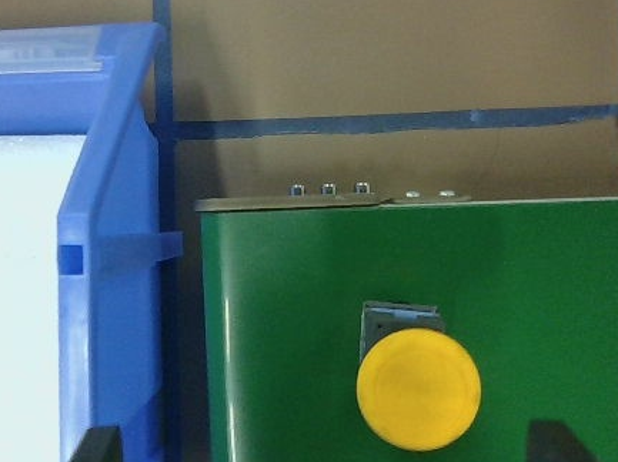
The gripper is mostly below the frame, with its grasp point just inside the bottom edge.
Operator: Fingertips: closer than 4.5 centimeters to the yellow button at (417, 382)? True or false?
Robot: false
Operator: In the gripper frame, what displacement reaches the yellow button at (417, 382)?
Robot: right by 4.5 centimeters, then down by 2.4 centimeters, then forward by 9.8 centimeters
